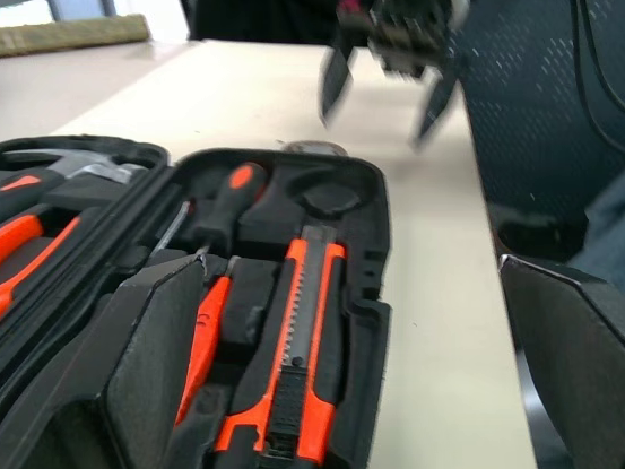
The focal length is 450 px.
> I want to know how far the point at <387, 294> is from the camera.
9.1 in
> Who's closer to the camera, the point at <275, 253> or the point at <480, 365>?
the point at <480, 365>
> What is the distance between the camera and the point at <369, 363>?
6.8 in
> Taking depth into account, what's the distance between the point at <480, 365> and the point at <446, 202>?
5.5 in
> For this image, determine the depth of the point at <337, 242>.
9.6 in
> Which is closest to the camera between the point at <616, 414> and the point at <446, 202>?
the point at <616, 414>
